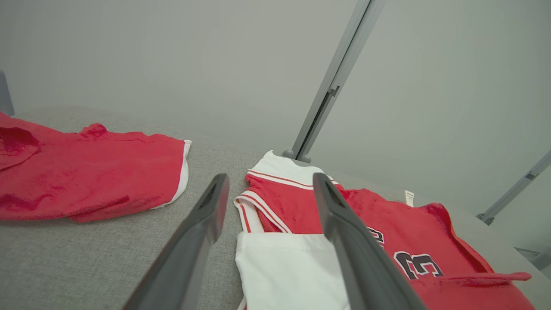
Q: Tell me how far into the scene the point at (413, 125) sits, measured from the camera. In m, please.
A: 0.75 m
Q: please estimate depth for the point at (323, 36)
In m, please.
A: 0.59 m
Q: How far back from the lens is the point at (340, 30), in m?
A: 0.59 m
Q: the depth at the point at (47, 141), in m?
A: 0.22 m
